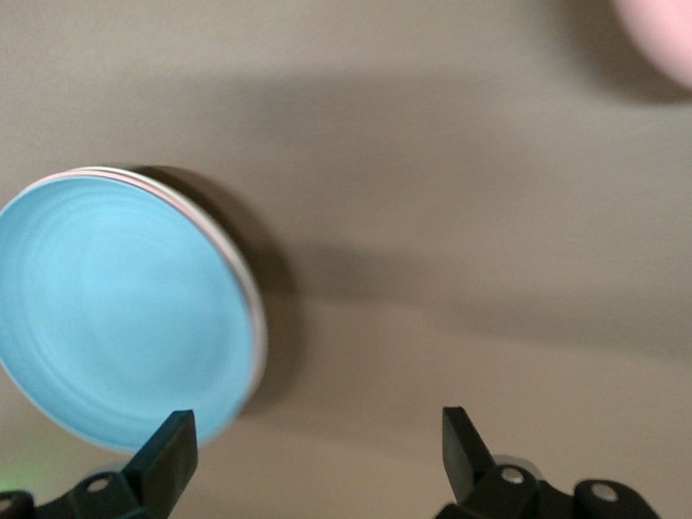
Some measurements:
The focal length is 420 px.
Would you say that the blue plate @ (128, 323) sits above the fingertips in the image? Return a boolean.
true
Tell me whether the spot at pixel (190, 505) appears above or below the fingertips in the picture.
below
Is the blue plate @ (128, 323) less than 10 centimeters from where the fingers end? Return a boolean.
false
